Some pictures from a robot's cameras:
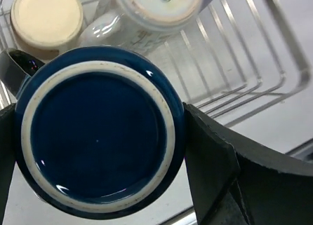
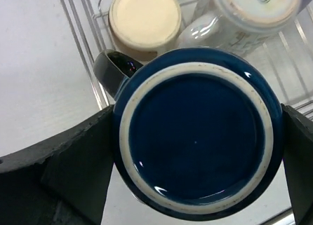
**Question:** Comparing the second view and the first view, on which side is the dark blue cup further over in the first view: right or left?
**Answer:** left

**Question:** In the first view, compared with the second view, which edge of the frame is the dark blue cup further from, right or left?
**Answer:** right

